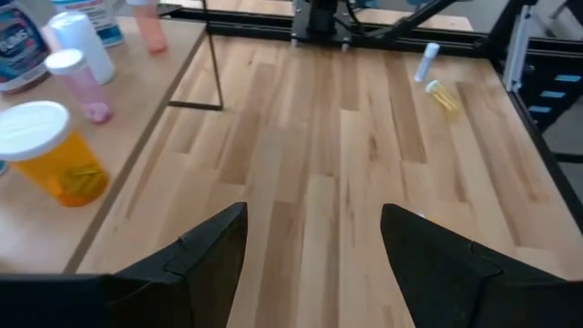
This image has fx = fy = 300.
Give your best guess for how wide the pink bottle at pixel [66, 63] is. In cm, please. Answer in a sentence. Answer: For the pink bottle at pixel [66, 63], the width is 2.4 cm.
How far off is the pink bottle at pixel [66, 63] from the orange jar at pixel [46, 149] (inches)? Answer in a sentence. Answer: The distance from the orange jar at pixel [46, 149] to the pink bottle at pixel [66, 63] is 3.6 in.
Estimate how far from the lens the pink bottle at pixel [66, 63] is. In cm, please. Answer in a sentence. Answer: The range from the camera to the pink bottle at pixel [66, 63] is 22.4 cm.
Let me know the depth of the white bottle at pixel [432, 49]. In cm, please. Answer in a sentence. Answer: In this image, the depth of the white bottle at pixel [432, 49] is roughly 51.9 cm.
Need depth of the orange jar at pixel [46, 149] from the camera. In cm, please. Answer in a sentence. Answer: The camera sees the orange jar at pixel [46, 149] at a depth of 17.2 cm.
